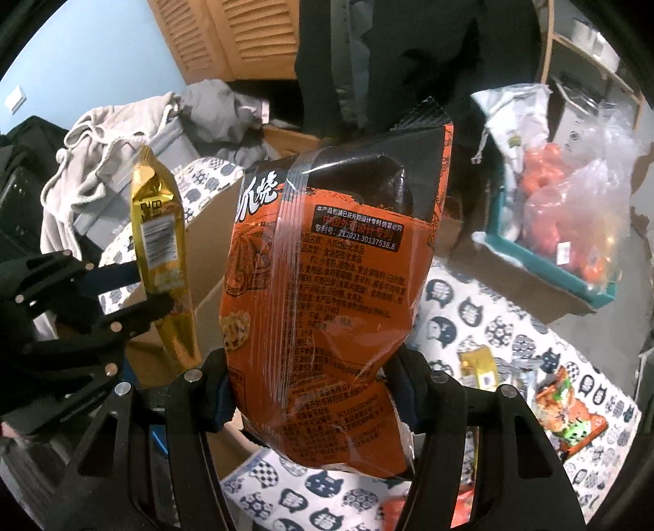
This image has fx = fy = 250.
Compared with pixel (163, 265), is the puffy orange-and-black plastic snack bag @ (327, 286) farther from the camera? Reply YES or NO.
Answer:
NO.
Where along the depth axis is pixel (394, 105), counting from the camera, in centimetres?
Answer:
Approximately 35.9 centimetres.
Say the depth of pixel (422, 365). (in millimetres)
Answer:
Around 81 millimetres.
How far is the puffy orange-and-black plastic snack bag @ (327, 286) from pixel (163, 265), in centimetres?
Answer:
roughly 11.4 centimetres
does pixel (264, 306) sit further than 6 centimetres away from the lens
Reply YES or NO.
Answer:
YES.
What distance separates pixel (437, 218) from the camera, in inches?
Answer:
2.9 inches or so.
